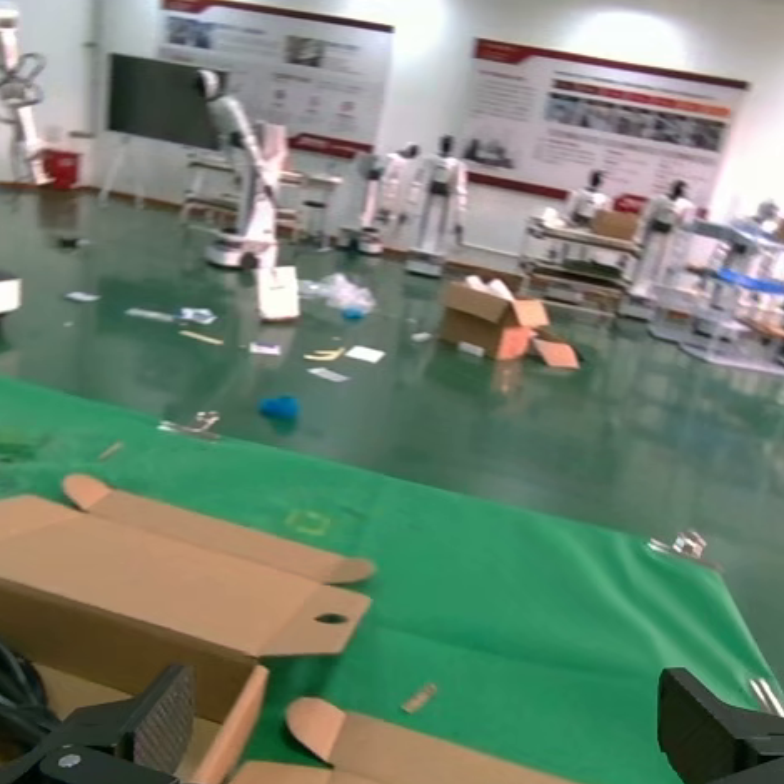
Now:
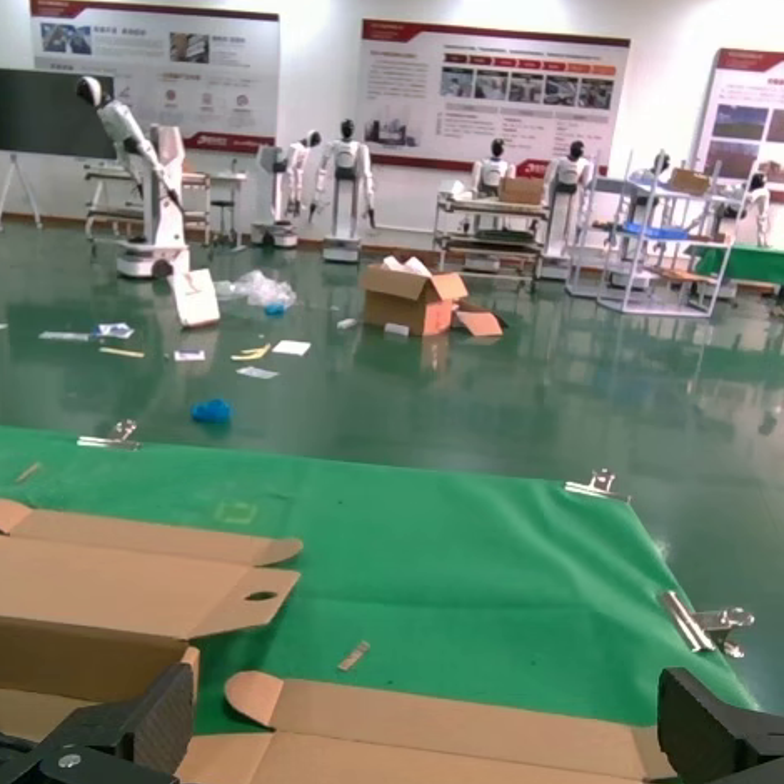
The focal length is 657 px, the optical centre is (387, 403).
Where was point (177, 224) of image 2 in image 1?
[269, 219]
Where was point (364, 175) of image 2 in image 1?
[457, 192]
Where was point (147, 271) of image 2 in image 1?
[234, 261]
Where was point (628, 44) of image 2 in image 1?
[746, 87]
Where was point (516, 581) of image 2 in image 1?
[593, 642]
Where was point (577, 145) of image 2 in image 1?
[679, 185]
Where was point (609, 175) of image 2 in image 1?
[709, 219]
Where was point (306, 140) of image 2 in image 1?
[404, 152]
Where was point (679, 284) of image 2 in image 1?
[769, 339]
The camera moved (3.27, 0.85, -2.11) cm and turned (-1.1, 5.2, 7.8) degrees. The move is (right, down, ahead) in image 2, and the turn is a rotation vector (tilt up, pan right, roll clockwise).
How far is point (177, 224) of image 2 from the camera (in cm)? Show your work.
Match in image 1: (269, 219)
Lens distortion: small
Corrected for the turn = (269, 219) rotated by (1.1, -5.2, -7.8) degrees = (180, 223)
Parallax in x = 180 - 177 = 3 px, too small to triangulate
Depth by eye ≈ 523.5 cm
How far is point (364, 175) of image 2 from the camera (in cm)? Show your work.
Match in image 1: (457, 192)
Lens distortion: small
Corrected for the turn = (457, 192) rotated by (1.1, -5.2, -7.8) degrees = (367, 175)
Parallax in x = 367 - 364 = 3 px, too small to triangulate
Depth by eye ≈ 625.3 cm
